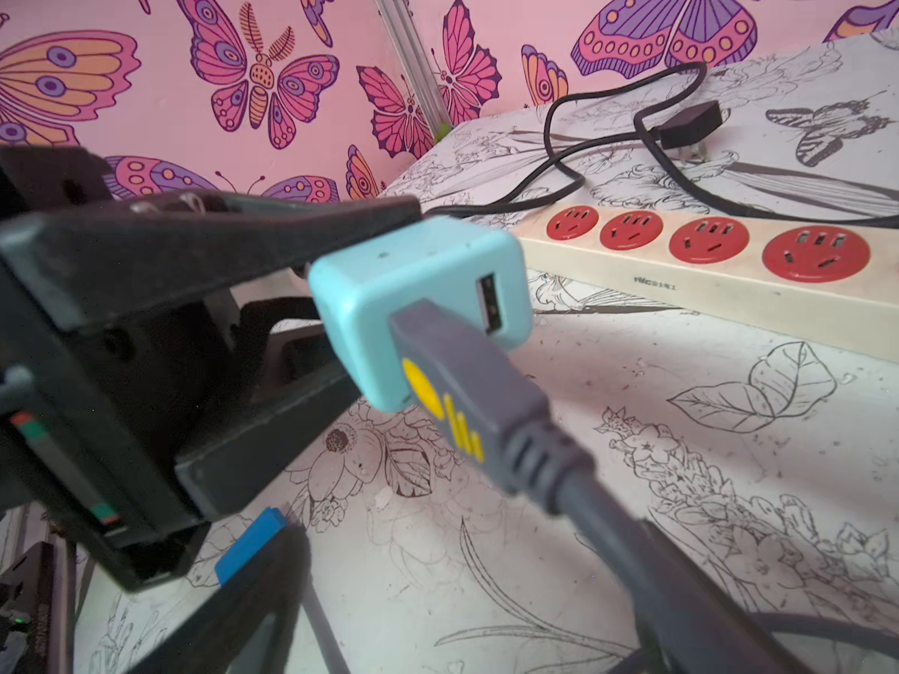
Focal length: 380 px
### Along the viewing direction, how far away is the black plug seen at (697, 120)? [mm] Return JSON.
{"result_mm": 283}

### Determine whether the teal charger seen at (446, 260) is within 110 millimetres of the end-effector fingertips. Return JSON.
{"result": true}

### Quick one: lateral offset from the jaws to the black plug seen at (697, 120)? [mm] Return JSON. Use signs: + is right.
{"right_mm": 171}

